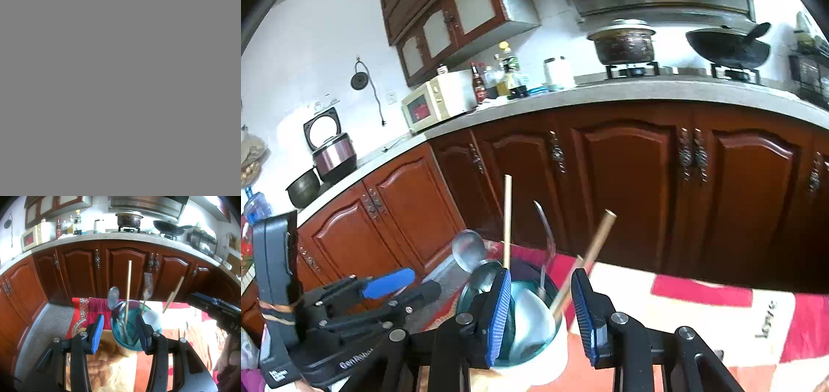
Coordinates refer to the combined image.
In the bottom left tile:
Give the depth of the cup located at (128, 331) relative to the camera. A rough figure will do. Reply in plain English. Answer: It's about 9 inches away.
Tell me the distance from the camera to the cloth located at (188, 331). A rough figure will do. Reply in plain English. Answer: Its depth is about 11 inches.
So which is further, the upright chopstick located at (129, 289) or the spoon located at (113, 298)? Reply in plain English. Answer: The upright chopstick sits farther back.
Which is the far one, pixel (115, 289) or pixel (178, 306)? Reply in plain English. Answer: Pixel (178, 306) is the more distant one.
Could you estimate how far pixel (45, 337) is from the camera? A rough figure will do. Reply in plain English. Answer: About 27 inches from the camera.
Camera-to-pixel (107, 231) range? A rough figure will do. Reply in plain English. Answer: 36 inches.
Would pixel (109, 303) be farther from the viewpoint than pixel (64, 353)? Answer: yep
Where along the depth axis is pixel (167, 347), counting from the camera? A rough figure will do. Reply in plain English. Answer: 2 inches from the camera.
